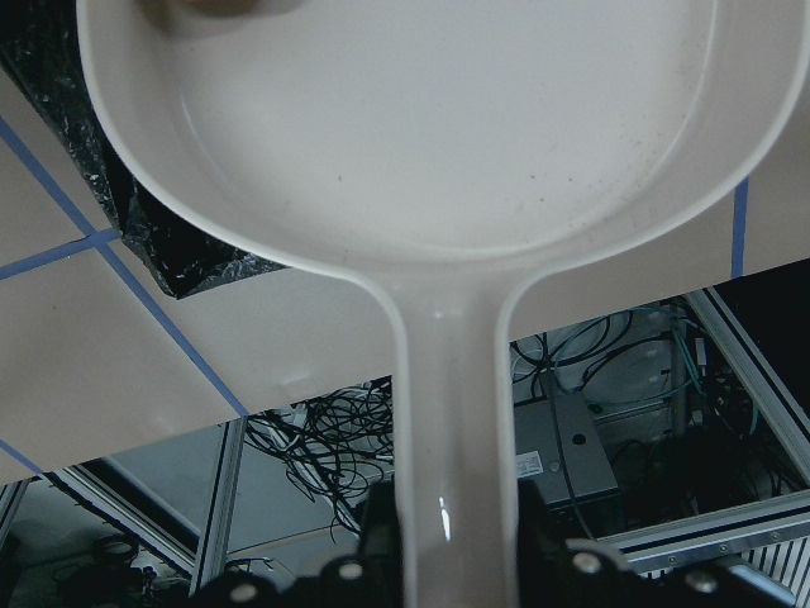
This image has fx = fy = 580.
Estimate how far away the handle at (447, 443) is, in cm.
14.1
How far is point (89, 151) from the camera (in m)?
0.284
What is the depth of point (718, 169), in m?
0.170
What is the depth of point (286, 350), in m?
0.531
